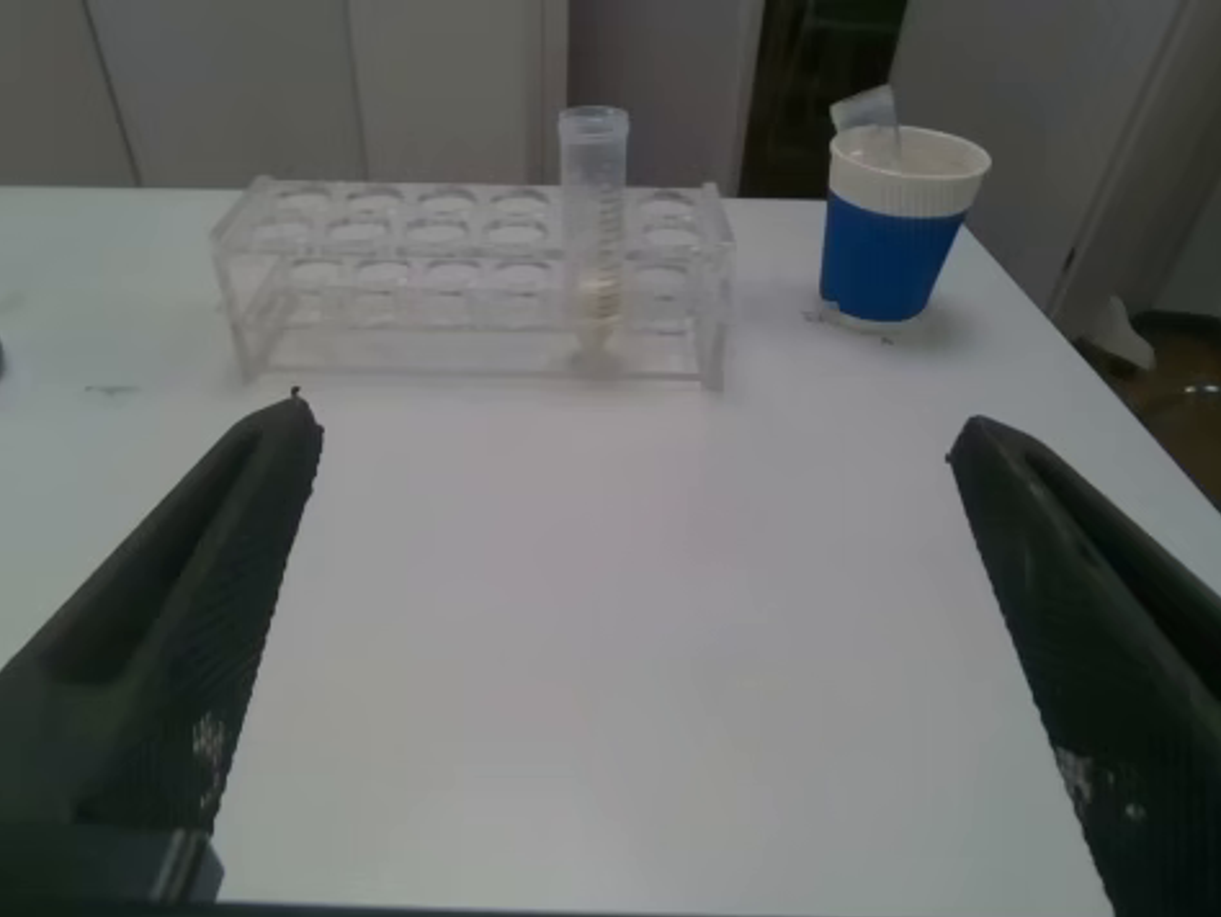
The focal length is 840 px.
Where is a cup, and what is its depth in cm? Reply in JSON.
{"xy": [908, 176], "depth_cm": 39.5}
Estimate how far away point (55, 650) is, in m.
0.078
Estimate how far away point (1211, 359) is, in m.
1.722
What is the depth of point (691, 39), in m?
1.128
